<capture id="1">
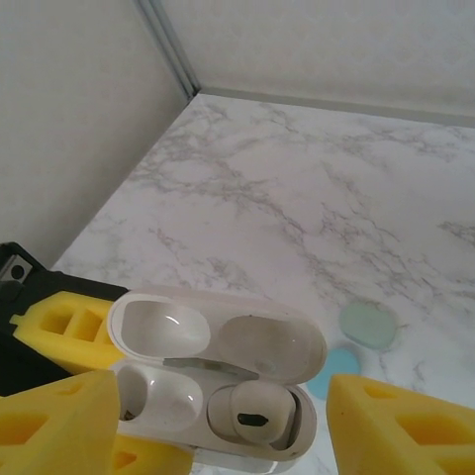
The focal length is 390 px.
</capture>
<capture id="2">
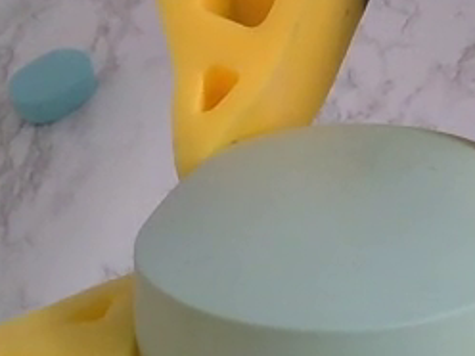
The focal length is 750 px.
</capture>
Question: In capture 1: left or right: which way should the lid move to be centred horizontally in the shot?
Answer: right

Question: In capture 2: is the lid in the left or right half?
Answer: right

